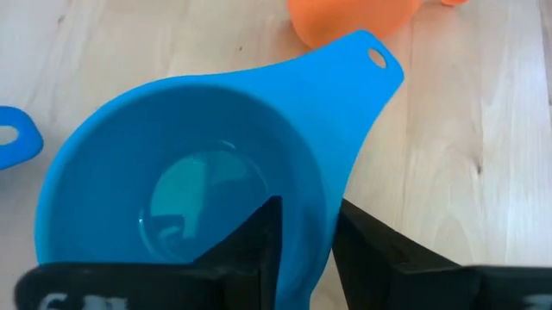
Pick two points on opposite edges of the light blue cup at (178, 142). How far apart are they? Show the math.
Physical size ≈ 8.6 cm
Edges: (82, 124), (347, 175)
Size in the image = sqrt((347 - 82)^2 + (175 - 124)^2) = 270 px
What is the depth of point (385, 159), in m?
0.156
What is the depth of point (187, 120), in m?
0.111
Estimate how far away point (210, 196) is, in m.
0.132
